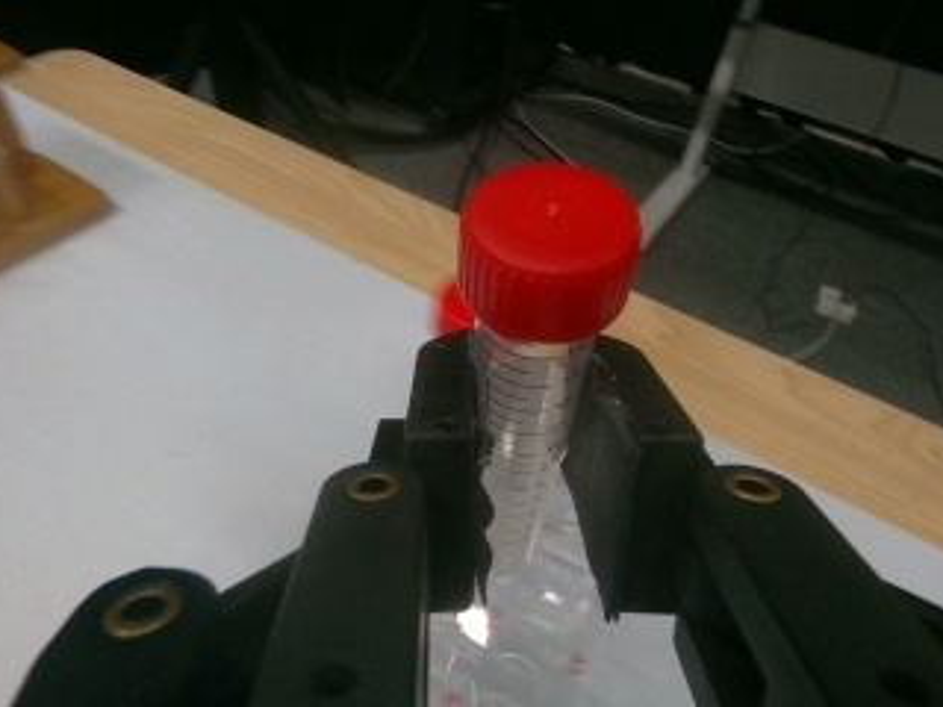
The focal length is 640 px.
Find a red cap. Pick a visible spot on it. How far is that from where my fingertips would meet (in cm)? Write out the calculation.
Where the fingertips would meet: at (512, 390), depth ~ 11.2 cm
Red cap: at (552, 219), depth ~ 6.2 cm
Forward = object depth - fingertip depth = 6.2 - 11.2 = -5.0 cm
Right of the fingertips ~ 0.0 cm
Down from the fingertips ~ -1.9 cm
Distance = sqrt(forward**2 + right**2 + down**2) = sqrt((-5.0)**2 + 0.0**2 + (-1.9)**2) = 5.3 cm
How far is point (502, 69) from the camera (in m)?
1.557
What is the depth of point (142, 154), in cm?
42.1
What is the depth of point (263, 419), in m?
0.290
